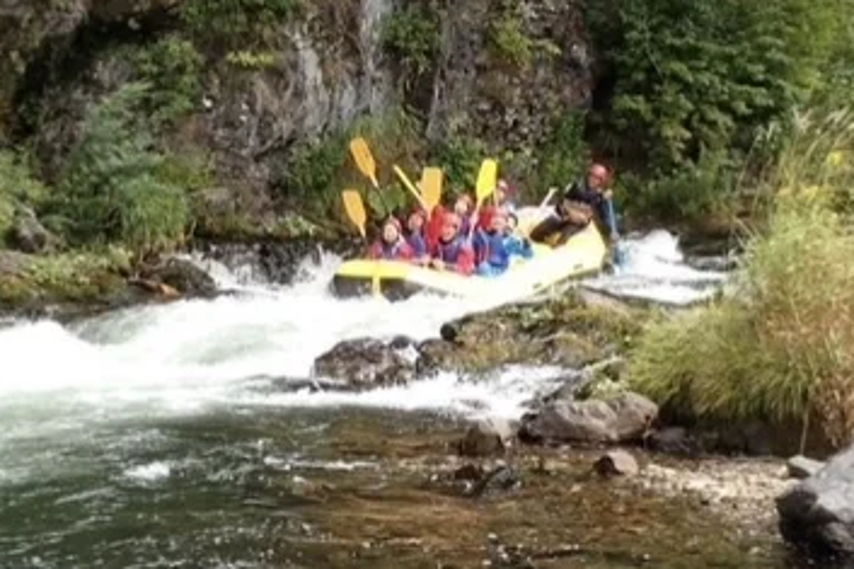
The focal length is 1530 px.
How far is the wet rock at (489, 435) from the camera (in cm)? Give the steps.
Endpoints: (457, 439), (514, 439)
True size ≈ 28.9 cm
Size in pixels = 514 - 457 = 57 px
Distance from the camera = focal length * true size / size in pixels = 1530 * 28.9 / 57 = 775.7 cm
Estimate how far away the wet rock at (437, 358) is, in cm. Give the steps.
Endpoints: (416, 358), (454, 358)
True size ≈ 24.7 cm
Size in pixels = 454 - 416 = 38 px
Distance from the camera = focal length * true size / size in pixels = 1530 * 24.7 / 38 = 994.5 cm
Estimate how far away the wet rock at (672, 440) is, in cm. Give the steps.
Endpoints: (646, 441), (693, 444)
True size ≈ 24.0 cm
Size in pixels = sqrt((693 - 646)^2 + (444 - 441)^2) = 47 px
Distance from the camera = focal length * true size / size in pixels = 1530 * 24.0 / 47 = 781.3 cm
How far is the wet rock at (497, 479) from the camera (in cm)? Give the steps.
Endpoints: (470, 489), (519, 478)
True size ≈ 22.8 cm
Size in pixels = sqrt((519 - 470)^2 + (489 - 478)^2) = 50 px
Distance from the camera = focal length * true size / size in pixels = 1530 * 22.8 / 50 = 697.7 cm
